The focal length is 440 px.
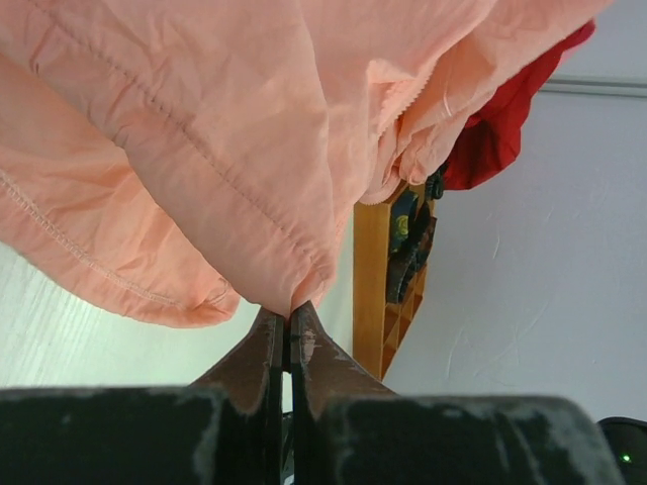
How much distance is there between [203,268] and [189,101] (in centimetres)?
18.8

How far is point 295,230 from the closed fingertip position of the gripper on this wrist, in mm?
29

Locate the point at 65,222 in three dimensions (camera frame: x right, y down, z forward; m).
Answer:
(-0.124, -0.009, 0.201)

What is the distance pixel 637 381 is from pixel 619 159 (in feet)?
1.349

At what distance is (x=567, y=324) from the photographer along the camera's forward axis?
837mm

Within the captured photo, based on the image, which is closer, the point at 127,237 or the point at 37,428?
the point at 37,428

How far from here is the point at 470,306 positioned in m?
0.898

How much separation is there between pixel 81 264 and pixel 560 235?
0.879 metres

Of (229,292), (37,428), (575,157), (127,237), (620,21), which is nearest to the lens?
(37,428)

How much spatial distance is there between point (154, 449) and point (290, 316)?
0.088m

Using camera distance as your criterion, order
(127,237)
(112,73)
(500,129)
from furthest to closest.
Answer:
(500,129) > (127,237) > (112,73)

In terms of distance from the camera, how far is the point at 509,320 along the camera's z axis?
0.869 metres

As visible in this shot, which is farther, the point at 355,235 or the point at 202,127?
the point at 355,235

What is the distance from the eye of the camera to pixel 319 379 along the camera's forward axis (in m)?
0.076

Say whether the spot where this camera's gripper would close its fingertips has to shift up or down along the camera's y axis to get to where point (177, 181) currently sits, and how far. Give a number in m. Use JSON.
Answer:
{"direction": "up", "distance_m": 0.037}

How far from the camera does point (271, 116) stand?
5.16 inches

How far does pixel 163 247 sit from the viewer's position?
0.264 metres

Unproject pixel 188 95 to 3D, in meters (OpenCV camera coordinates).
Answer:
(-0.039, -0.042, 0.123)

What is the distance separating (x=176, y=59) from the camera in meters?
0.123

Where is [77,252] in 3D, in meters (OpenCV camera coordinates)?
(-0.125, 0.005, 0.213)

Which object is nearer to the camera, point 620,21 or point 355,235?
point 355,235

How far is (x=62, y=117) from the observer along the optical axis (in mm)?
186

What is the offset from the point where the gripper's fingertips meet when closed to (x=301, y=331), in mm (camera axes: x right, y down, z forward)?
(7, 2, -45)

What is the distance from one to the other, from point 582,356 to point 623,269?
17.5cm

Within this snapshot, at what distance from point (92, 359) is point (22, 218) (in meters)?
0.098

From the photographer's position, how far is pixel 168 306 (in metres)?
0.280

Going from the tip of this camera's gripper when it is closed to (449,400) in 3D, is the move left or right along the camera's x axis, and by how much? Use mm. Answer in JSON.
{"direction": "right", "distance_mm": 22}
